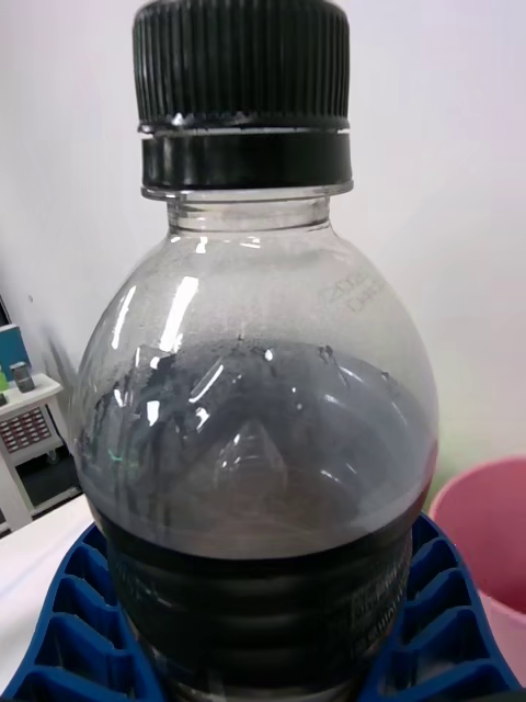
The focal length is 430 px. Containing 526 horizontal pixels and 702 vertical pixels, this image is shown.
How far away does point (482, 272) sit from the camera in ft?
1.193

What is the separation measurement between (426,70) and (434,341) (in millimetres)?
234

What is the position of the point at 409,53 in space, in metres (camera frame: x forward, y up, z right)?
(0.345, 0.244, 0.122)

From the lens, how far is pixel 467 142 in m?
0.337

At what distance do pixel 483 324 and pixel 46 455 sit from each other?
3.175 metres

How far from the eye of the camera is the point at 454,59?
1.061 ft

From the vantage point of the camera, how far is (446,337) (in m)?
0.413

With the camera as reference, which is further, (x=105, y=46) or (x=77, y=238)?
(x=77, y=238)

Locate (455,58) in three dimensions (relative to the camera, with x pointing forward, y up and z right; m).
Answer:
(0.323, 0.224, 0.149)

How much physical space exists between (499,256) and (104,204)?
842mm

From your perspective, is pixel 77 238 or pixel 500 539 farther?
pixel 77 238

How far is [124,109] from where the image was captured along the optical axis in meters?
0.751

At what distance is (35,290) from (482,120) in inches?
66.46

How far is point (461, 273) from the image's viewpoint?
379mm

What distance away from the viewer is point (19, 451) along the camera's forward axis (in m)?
2.817

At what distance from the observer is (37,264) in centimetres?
149.8

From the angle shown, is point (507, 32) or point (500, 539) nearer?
point (507, 32)
